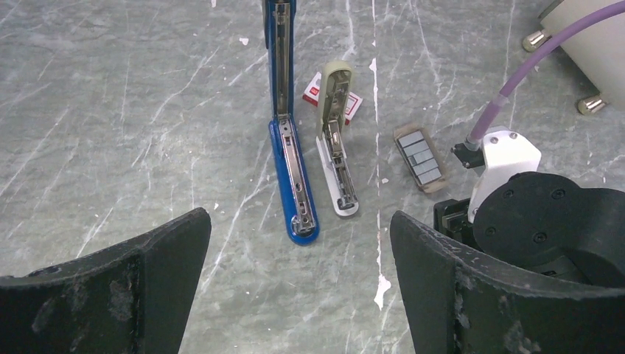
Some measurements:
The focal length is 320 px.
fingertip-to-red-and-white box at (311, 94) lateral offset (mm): right: 3
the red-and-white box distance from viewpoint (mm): 399
